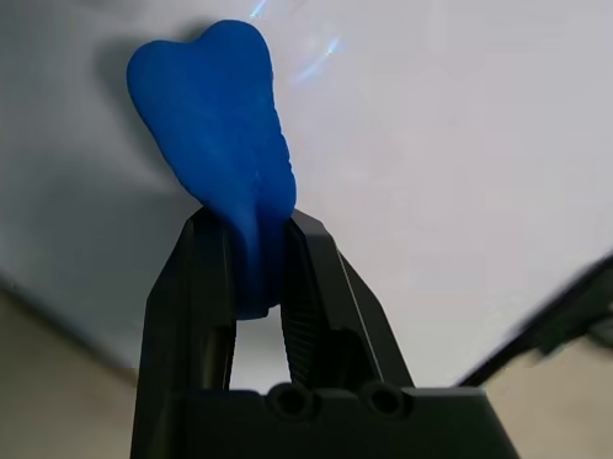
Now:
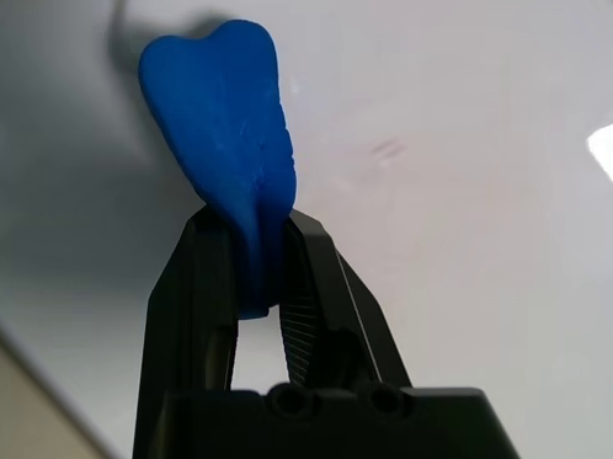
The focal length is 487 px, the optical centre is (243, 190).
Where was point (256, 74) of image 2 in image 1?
moved
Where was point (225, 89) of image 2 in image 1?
moved
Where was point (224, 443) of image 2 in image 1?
on the gripper
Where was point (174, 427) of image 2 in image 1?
on the gripper
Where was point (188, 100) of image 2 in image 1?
moved
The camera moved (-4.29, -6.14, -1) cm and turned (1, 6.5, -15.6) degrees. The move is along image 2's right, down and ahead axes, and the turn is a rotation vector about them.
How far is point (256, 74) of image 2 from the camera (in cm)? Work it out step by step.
Match in image 1: it moved, so can't triangulate
Estimated depth ~ 11.7 cm
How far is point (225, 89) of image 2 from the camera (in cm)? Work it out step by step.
Match in image 1: it moved, so can't triangulate
Estimated depth ~ 11.5 cm
